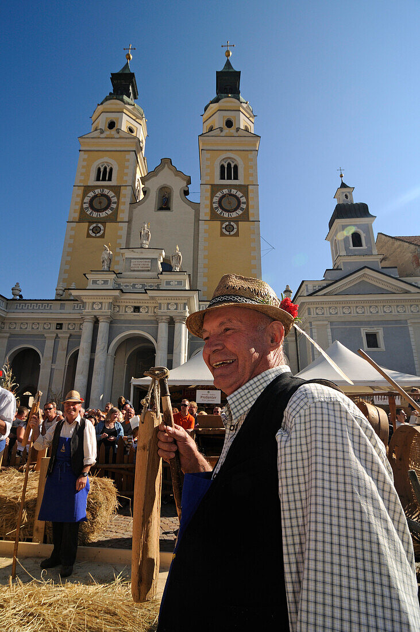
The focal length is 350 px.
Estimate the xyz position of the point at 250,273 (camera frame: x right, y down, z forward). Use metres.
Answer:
(2.55, -2.68, 22.41)

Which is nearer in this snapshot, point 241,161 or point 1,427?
point 1,427

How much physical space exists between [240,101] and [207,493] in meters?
32.5

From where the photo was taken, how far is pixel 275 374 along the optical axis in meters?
1.50

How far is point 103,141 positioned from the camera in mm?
26344

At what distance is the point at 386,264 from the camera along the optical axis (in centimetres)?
3141

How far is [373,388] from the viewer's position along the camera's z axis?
10.9m

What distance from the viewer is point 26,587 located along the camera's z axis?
2678 millimetres

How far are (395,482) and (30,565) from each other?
407 cm

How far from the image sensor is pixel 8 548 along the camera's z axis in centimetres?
418

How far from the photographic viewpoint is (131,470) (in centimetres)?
699

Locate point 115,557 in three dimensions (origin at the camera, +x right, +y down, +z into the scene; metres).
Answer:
(-1.06, 2.69, 3.95)

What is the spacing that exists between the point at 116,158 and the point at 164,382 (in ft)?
91.5

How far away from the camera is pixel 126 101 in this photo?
28.9m

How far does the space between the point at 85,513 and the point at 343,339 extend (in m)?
16.3

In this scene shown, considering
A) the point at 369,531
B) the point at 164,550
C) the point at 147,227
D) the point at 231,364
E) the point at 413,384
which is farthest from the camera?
the point at 147,227

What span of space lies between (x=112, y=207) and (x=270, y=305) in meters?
25.3

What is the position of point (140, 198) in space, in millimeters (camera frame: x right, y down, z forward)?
(-5826, -9846, 29609)

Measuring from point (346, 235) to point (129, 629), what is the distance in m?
24.5

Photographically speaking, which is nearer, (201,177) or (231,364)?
(231,364)

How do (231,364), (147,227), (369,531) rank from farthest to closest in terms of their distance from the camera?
1. (147,227)
2. (231,364)
3. (369,531)

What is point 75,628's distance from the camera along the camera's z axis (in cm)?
224

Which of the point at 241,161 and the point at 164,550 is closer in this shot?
the point at 164,550
